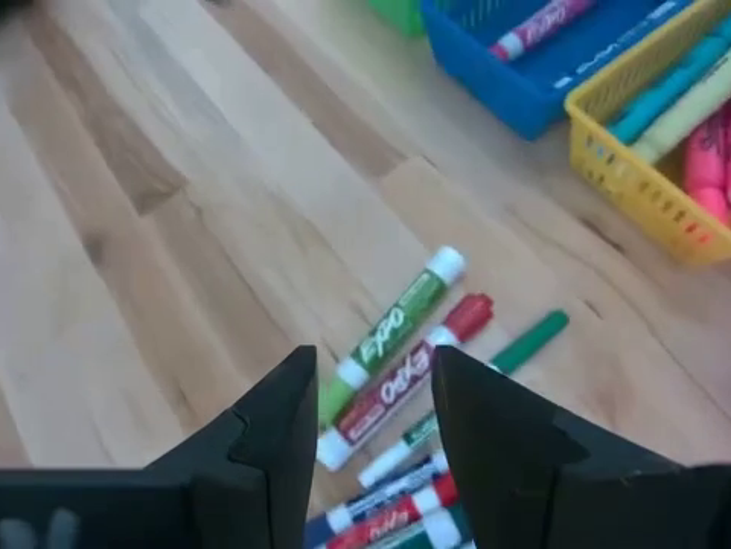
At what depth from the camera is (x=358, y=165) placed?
322 millimetres

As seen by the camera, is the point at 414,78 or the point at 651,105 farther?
the point at 414,78

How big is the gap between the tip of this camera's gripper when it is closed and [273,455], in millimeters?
51

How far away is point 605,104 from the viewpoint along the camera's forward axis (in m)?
0.279

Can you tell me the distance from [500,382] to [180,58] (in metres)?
0.380

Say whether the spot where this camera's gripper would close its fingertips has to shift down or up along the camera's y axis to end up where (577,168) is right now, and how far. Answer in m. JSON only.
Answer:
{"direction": "up", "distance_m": 0.081}

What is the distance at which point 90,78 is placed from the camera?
0.377m

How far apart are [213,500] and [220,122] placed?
1.131 ft

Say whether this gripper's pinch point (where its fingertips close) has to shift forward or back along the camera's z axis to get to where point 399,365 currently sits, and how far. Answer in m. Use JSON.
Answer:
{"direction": "forward", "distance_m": 0.151}

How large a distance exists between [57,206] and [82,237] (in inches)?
1.44

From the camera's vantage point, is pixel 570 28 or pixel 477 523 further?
pixel 570 28

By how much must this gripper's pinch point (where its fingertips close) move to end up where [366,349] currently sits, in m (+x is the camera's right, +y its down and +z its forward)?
(-0.002, 0.021, 0.153)

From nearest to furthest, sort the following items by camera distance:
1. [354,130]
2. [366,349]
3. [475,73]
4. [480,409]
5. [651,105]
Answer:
[480,409] → [366,349] → [651,105] → [475,73] → [354,130]

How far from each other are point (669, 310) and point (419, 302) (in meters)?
0.131

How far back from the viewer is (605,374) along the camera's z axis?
0.262 metres

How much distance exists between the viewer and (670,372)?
10.22 inches

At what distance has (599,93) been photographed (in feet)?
0.874

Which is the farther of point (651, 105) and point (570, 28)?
point (570, 28)

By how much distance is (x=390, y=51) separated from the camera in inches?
13.90

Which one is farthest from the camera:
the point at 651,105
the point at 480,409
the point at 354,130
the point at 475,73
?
the point at 354,130

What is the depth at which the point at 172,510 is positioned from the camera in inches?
1.38

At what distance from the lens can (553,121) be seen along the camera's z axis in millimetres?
297

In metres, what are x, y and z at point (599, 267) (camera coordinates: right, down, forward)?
(0.128, -0.004, 0.283)

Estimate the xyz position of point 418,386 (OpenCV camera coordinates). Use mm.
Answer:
(27, 58, 259)

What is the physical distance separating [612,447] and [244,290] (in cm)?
25.7

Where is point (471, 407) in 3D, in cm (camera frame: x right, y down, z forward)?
(1.7, 2.2, 8.4)

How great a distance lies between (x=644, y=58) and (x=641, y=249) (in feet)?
0.329
